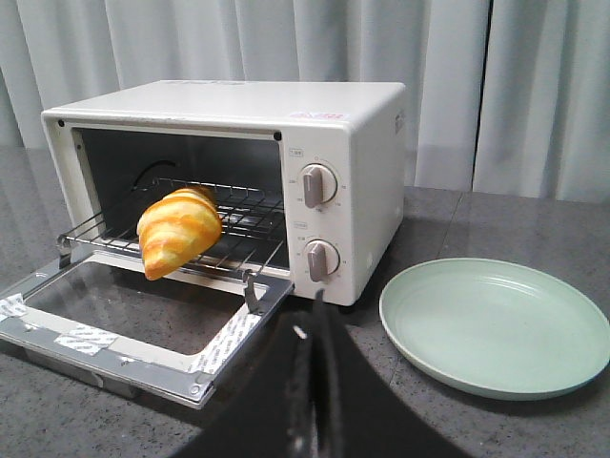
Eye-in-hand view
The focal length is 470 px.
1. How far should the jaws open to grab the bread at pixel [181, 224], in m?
0.083
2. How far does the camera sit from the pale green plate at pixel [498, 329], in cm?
44.4
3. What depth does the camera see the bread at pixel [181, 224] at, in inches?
17.4
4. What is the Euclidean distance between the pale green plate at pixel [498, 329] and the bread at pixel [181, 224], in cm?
31.4
